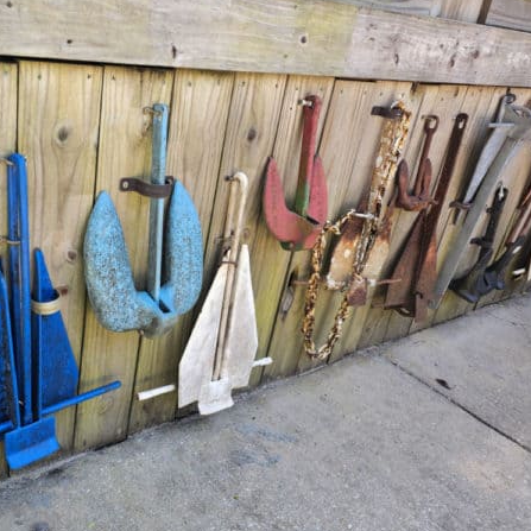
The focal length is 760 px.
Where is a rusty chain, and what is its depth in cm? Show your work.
Location: (365, 239)
Edges: (308, 355), (405, 108)
Apparent span = sqrt((405 - 308)**2 + (355 - 108)**2) = 265 px
Actual span ~ 58.1 cm
Depth = focal length * actual span / apparent span = 760 * 58.1 / 265 = 166.6 cm
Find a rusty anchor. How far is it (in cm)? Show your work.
Location: (307, 194)
Edges: (290, 248), (313, 94)
Apparent span = sqrt((313 - 290)**2 + (248 - 94)**2) = 156 px
Actual span ~ 31.4 cm
Depth = focal length * actual span / apparent span = 760 * 31.4 / 156 = 153.0 cm
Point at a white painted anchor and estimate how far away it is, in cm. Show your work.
Location: (222, 324)
Edges: (203, 412), (248, 179)
Apparent span = sqrt((248 - 203)**2 + (412 - 179)**2) = 237 px
Actual span ~ 49.0 cm
Depth = focal length * actual span / apparent span = 760 * 49.0 / 237 = 157.1 cm
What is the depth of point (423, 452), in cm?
165.1
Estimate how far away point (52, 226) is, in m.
1.25
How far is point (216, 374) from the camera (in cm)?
161.5
